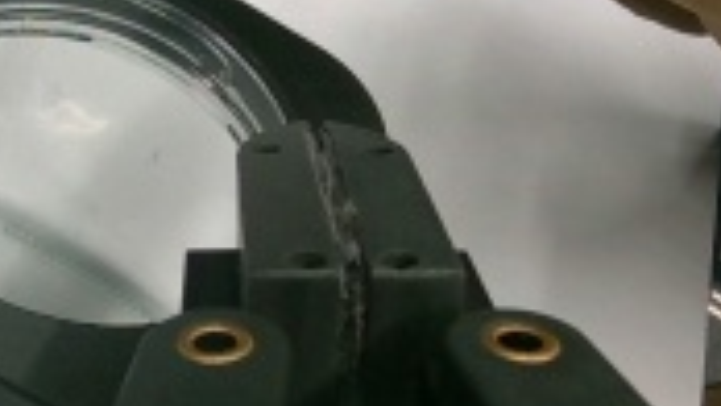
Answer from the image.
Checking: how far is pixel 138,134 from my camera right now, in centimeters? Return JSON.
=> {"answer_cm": 22.0}
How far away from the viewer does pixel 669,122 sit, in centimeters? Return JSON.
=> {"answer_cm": 32.8}
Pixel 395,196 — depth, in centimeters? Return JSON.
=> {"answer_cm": 10.0}
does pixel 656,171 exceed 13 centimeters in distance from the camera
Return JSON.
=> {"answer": true}
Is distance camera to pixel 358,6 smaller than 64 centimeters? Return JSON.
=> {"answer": true}
